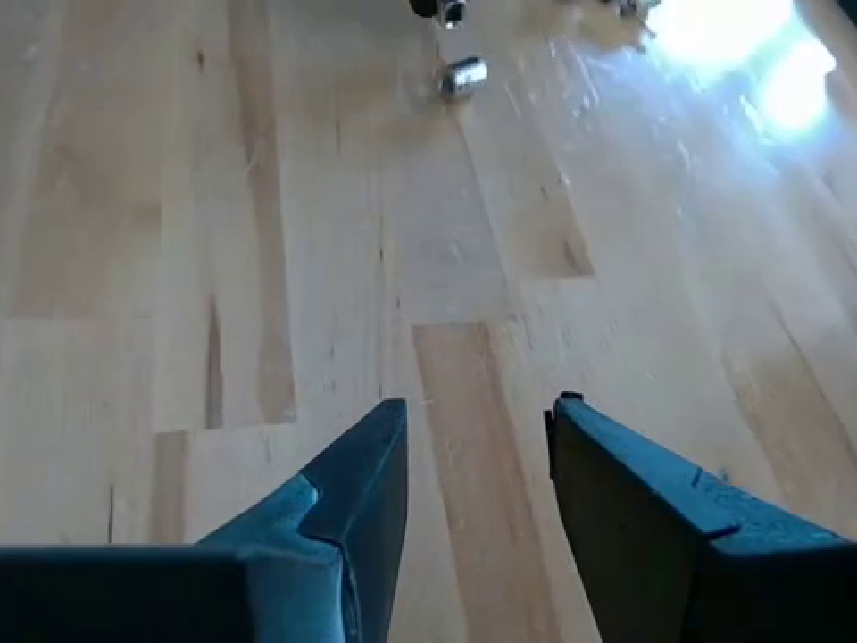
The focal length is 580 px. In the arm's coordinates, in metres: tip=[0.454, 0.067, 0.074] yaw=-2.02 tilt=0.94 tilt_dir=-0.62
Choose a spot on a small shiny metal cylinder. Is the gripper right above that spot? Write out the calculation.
Small shiny metal cylinder: pixel (463, 77)
Going straight down, the gripper lands at: (404, 524)
Error right in the image ≈ 0.022 m
Error up in the image ≈ 0.212 m
Image right, in the arm's axes = (cos(yaw), sin(yaw)) = (cos(-2.02), sin(-2.02)) = (-0.434, -0.901)
Image up, in the arm's axes = (-sin(yaw), cos(yaw)) = (0.901, -0.434)
Move = error right · image right + error up · image up = 0.022 · (-0.434, -0.901) + 0.212 · (0.901, -0.434) = (0.181, -0.112) m
Target = tip + move = (0.454, 0.067) + (0.181, -0.112) = (0.635, -0.045) m
Distance to move = √(0.181² + (-0.112)²) = 0.213 m
Lined up (within 0.02 m)? 0.213 ≥ 0.02, so no
